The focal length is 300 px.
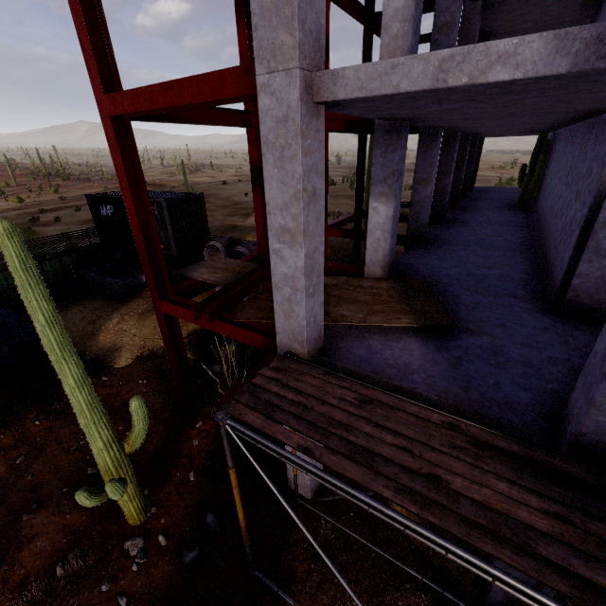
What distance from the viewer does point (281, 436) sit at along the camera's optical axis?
352 centimetres

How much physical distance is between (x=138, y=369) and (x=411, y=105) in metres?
11.5

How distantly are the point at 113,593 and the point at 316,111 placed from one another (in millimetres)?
8555

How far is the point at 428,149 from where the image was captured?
385 inches

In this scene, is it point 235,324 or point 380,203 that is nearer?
point 235,324

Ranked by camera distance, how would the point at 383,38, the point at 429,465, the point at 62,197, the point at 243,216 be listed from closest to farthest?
the point at 429,465
the point at 383,38
the point at 243,216
the point at 62,197

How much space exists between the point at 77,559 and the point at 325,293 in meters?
7.17

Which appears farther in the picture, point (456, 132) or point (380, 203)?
point (456, 132)

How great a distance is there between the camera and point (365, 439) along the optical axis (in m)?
3.43

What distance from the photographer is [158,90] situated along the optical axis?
461 cm

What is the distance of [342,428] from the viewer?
3.58m

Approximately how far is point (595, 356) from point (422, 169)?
8.53 metres

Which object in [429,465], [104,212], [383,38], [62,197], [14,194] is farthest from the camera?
[14,194]

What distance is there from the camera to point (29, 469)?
301 inches

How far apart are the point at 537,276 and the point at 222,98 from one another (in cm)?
865

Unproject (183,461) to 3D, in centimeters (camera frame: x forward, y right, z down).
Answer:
(770, -305, 403)

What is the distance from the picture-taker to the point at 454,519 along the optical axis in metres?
2.69

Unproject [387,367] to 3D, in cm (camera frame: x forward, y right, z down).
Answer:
(493, 138, 106)

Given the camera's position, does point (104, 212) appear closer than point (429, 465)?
No

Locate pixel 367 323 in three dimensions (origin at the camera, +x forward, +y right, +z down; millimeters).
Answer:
(5832, 1248, 392)

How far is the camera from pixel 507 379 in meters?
4.62

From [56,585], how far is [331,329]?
22.6ft

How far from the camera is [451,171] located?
13086 mm
